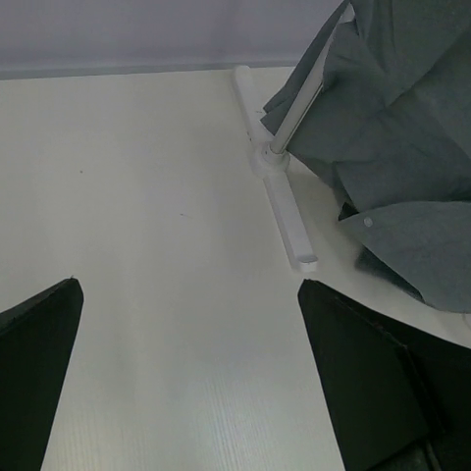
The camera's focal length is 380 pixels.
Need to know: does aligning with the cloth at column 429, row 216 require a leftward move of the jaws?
no

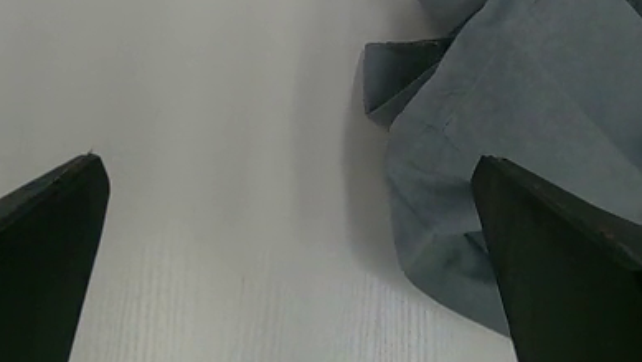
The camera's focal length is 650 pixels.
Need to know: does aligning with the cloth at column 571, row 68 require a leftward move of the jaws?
no

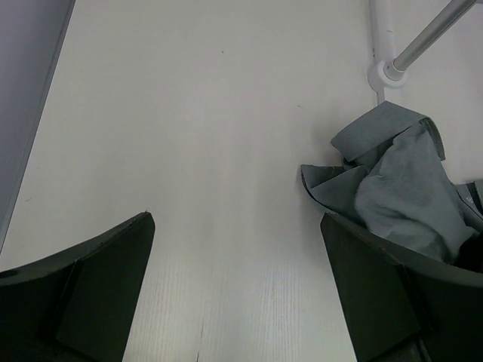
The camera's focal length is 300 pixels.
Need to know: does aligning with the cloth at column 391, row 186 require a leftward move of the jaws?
no

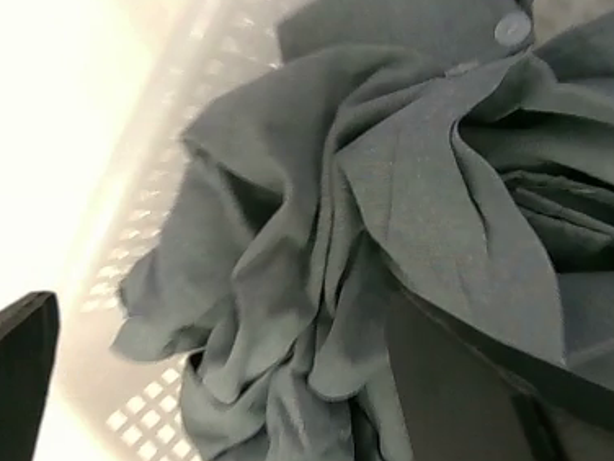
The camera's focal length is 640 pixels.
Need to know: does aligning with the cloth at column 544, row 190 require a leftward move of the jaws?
no

